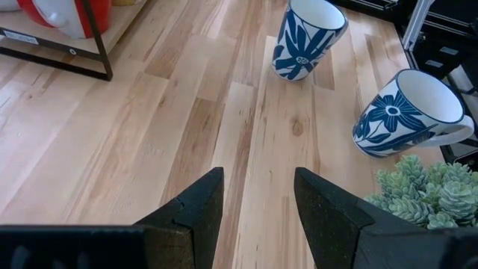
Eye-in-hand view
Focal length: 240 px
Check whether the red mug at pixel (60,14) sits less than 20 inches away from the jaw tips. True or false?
true

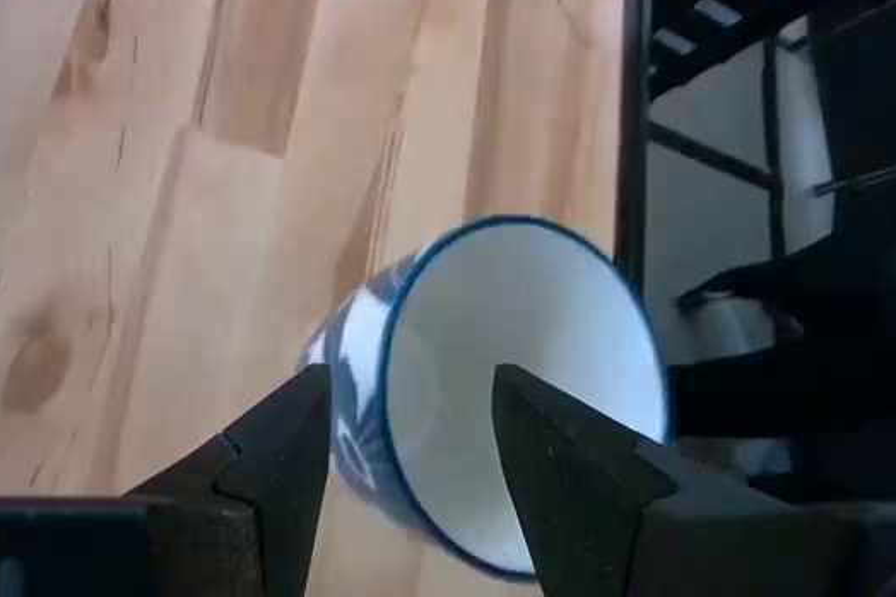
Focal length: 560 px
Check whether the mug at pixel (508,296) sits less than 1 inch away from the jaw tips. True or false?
false

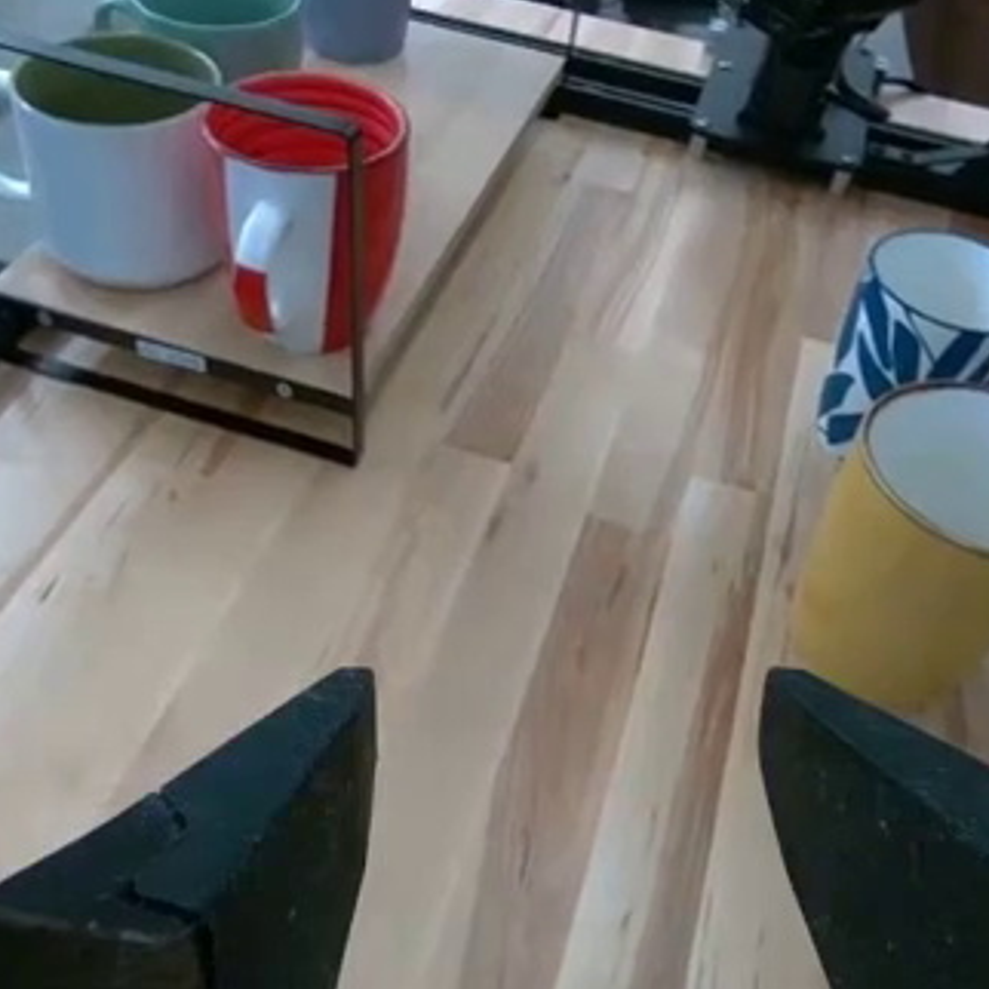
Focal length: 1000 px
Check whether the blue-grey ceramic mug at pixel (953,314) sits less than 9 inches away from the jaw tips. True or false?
false

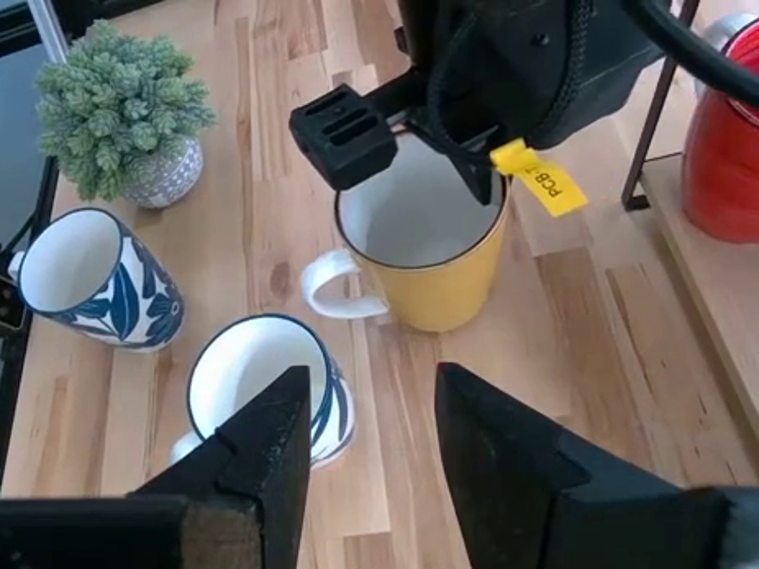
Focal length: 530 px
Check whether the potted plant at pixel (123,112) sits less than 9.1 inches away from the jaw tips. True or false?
false

